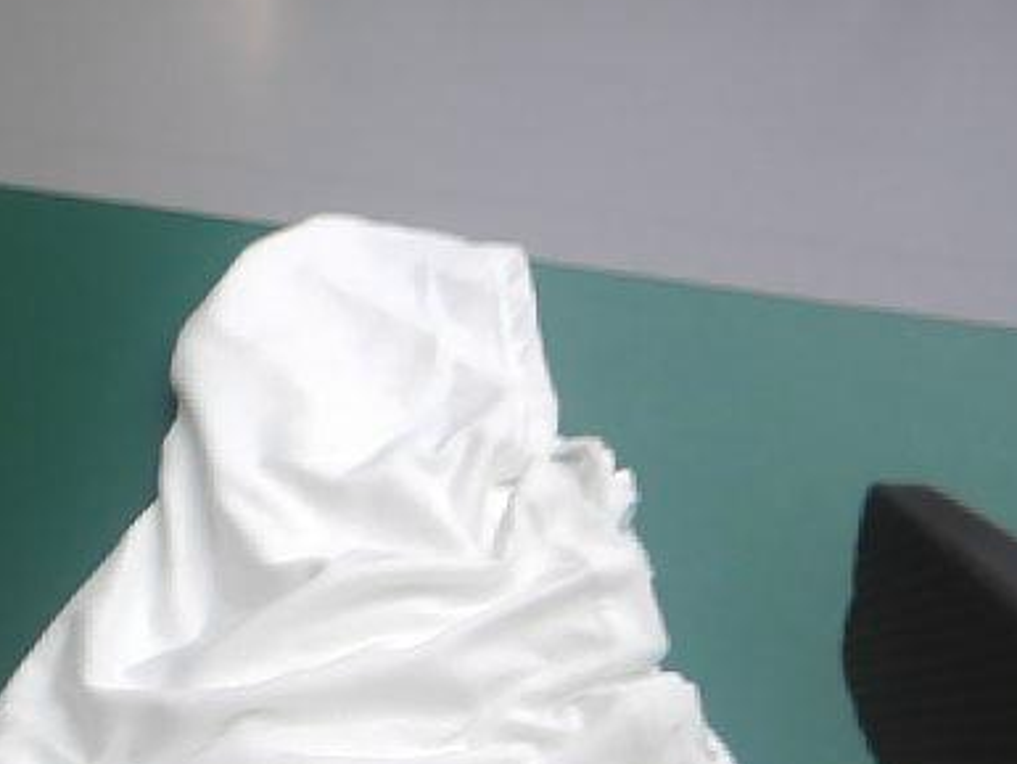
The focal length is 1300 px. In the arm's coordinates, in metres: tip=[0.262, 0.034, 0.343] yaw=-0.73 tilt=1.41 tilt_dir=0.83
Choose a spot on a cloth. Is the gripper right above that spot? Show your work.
Cloth: at (352, 691)
Spot straight below the gripper: below the picture
Gap right in the picture ≈ 0.023 m
Gap up in the picture ≈ 0.215 m
Picture right, in the arm's axes = (cos(yaw), sin(yaw)) = (cos(-0.73), sin(-0.73)) = (0.745, -0.667)
Picture up, in the arm's axes = (-sin(yaw), cos(yaw)) = (0.667, 0.745)
Move = gap right × picture right + gap up × picture up = 0.023 × (0.745, -0.667) + 0.215 × (0.667, 0.745) = (0.161, 0.145) m
New position = tip + move = (0.262, 0.034) + (0.161, 0.145) = (0.423, 0.179) m
Length of the move = √(0.161² + 0.145²) = 0.217 m
Lined up (within 0.02 m)? 0.217 ≥ 0.02, so no
